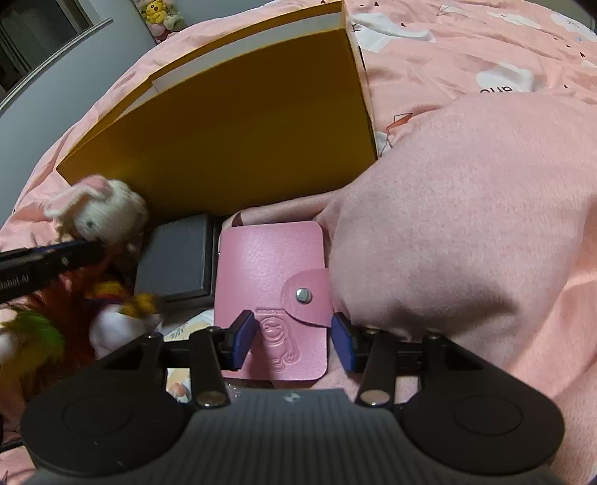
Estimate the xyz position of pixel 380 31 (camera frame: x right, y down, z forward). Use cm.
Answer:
(13.9, -35.4, 33.2)

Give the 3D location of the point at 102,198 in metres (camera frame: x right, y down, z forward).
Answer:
(-0.149, -0.041, 0.177)

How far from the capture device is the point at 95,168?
0.20 meters

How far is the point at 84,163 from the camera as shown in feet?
0.66

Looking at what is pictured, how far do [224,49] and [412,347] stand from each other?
378 millimetres

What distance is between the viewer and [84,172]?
0.21 m

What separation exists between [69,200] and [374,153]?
227mm

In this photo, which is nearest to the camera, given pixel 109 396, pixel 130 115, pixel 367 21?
pixel 109 396

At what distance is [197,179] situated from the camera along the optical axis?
0.665 ft

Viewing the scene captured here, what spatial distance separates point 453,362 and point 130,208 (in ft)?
0.76

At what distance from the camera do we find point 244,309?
16.2 cm

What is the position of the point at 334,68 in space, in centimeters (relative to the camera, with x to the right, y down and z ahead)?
(2.1, -9.3, 12.0)

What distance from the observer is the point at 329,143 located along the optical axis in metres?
0.16

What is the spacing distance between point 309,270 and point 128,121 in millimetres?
168

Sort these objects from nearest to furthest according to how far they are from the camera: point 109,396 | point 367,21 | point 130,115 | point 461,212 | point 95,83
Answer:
point 109,396 < point 461,212 < point 130,115 < point 367,21 < point 95,83

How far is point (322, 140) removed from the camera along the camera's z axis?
0.517 feet

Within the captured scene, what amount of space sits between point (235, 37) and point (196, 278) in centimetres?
29.7

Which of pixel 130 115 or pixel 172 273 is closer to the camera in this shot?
pixel 130 115

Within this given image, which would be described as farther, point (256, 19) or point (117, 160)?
point (256, 19)

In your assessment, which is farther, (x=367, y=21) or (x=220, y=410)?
(x=367, y=21)

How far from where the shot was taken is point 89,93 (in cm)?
111.3

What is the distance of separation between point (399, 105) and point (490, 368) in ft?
0.86

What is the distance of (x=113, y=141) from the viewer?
0.588ft
